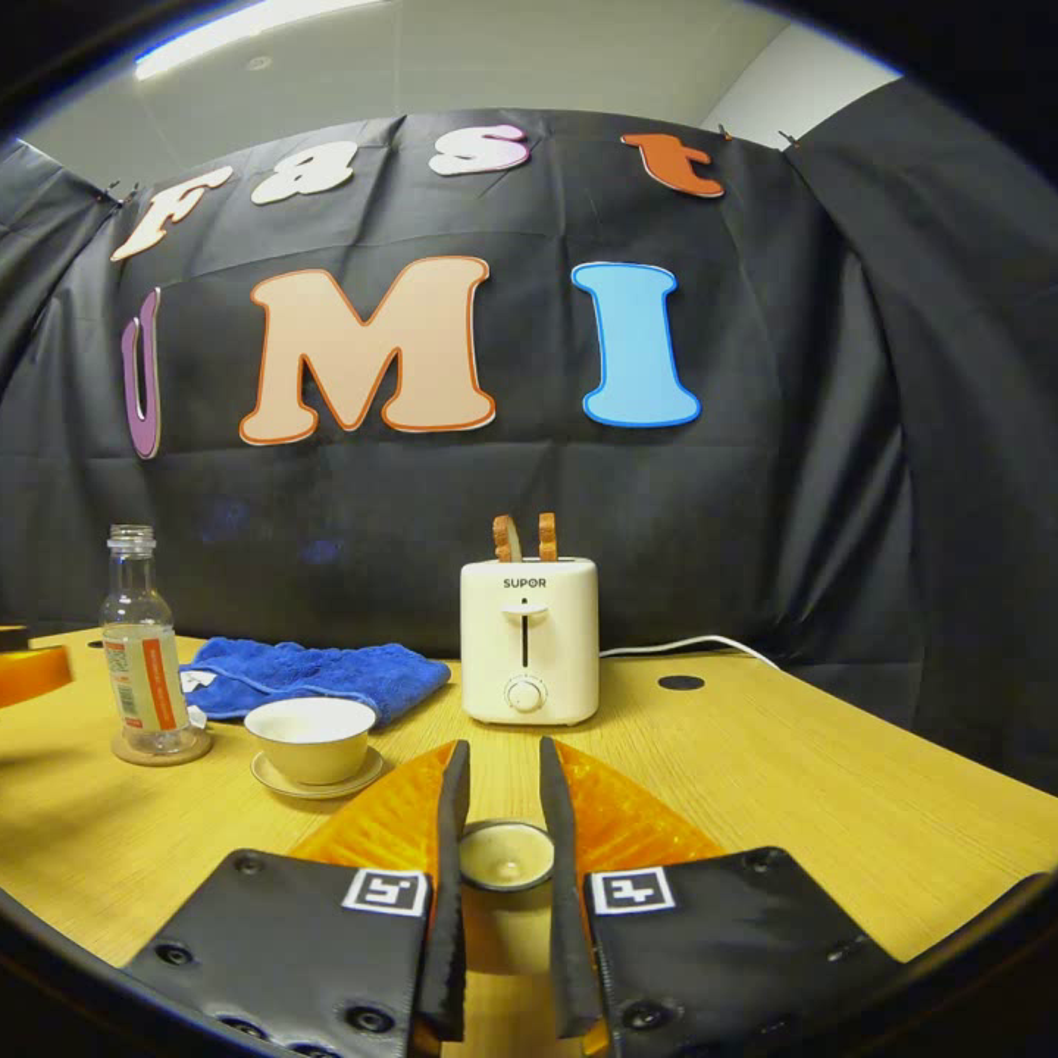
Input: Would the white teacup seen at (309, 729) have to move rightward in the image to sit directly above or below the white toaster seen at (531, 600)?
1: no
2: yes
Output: 2
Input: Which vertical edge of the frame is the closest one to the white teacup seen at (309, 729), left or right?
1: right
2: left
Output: 2
